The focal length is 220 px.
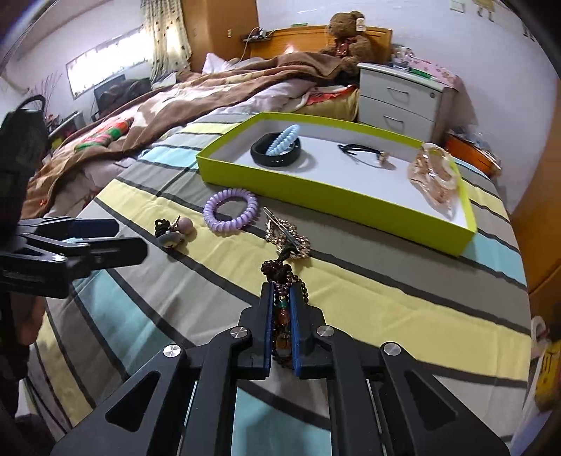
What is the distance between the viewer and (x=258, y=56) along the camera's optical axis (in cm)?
156.2

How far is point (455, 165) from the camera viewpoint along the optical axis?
0.18 m

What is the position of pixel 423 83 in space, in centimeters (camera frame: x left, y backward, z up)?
(-56.4, -53.7, 59.2)

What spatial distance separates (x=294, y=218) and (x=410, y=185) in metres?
0.14

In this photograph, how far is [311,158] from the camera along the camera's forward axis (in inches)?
9.65

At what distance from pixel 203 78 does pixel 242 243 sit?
1610 mm

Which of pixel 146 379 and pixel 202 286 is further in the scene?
pixel 202 286

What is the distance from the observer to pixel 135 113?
0.78 meters

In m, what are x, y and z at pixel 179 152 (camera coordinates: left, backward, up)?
(0.157, -0.298, 0.133)

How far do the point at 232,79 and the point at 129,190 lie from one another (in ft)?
3.65

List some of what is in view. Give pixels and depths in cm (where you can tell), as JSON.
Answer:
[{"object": "purple coil hair tie", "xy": [230, 209]}, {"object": "brown blanket", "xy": [196, 95], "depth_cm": 84.0}, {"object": "dark beaded bracelet", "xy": [283, 277]}, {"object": "green tray", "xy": [332, 200], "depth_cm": 16.9}, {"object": "light blue coil tie", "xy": [281, 140]}, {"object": "black cord", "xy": [364, 153]}]

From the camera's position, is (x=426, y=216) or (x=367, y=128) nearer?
(x=426, y=216)

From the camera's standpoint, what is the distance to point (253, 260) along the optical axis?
0.16 m

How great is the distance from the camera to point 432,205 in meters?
0.18

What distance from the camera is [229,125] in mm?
347

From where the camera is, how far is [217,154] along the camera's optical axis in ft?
0.78

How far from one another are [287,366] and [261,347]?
0.188ft
